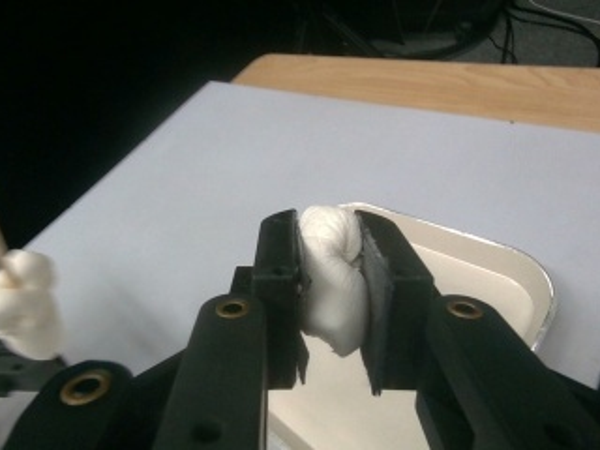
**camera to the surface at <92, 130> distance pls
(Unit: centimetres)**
83.0 cm.

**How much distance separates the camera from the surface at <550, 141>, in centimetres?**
27.9 cm.

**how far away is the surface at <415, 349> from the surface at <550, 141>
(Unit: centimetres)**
26.1 cm.

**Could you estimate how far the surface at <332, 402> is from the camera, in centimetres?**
21.9 cm.

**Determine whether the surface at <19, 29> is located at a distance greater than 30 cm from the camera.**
Yes.

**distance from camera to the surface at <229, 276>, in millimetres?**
309 mm.

